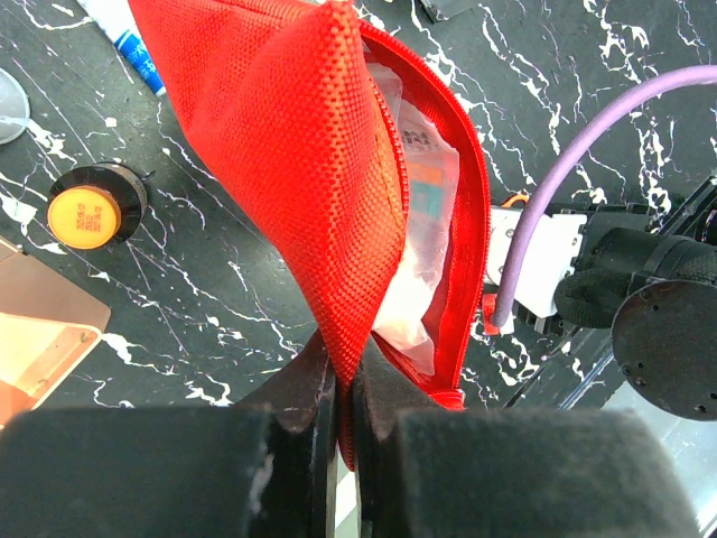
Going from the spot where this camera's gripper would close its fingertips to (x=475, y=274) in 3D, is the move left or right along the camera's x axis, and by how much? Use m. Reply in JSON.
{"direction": "right", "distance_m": 0.048}

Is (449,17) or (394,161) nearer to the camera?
(394,161)

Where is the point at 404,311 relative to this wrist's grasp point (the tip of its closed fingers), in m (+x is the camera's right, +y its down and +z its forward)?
(0.023, -0.004, 0.023)

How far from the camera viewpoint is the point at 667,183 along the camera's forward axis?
47.0 cm

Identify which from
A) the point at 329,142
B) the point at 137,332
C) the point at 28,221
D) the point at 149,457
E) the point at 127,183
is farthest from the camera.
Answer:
the point at 137,332

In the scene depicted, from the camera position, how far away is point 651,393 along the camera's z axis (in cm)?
18.2

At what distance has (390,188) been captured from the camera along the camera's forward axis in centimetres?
8.0

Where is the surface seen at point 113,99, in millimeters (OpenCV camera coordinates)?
(-150, -110, 276)

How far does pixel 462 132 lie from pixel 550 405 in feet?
1.534

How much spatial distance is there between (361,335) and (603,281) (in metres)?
0.220

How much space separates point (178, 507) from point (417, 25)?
0.368 metres

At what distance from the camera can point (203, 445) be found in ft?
0.104

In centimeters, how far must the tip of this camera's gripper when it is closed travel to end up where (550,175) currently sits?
9.4

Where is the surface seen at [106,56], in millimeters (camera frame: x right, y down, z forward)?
(-151, -133, 269)

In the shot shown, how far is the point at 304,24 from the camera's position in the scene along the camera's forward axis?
61 millimetres

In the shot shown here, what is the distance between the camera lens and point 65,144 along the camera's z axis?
0.898 ft

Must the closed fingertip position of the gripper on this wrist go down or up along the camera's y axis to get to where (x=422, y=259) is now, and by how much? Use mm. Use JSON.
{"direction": "up", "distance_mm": 24}

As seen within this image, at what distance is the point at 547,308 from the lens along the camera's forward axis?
250 millimetres

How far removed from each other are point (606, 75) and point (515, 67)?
0.105 meters

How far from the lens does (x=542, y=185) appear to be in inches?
6.42

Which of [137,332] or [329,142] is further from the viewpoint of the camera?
[137,332]

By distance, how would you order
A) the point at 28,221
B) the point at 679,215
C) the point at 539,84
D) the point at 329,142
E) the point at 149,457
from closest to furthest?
the point at 149,457, the point at 329,142, the point at 28,221, the point at 539,84, the point at 679,215

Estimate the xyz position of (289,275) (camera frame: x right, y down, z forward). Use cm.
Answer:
(-4.8, 0.3, 35.0)

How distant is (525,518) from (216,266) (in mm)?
320

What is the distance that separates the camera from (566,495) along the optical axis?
0.096ft

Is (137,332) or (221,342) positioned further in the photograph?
(221,342)

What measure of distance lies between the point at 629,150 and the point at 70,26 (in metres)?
0.483
